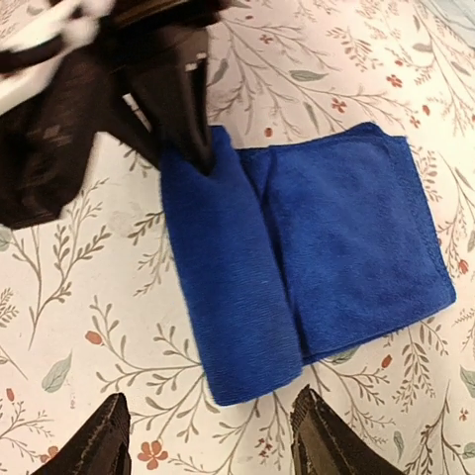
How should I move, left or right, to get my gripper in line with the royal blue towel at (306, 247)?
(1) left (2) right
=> (2) right
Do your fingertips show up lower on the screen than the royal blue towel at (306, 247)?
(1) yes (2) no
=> (1) yes
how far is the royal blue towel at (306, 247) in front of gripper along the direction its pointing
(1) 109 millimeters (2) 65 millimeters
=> (1) 109 millimeters
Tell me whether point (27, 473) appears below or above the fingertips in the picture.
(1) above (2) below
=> (2) below
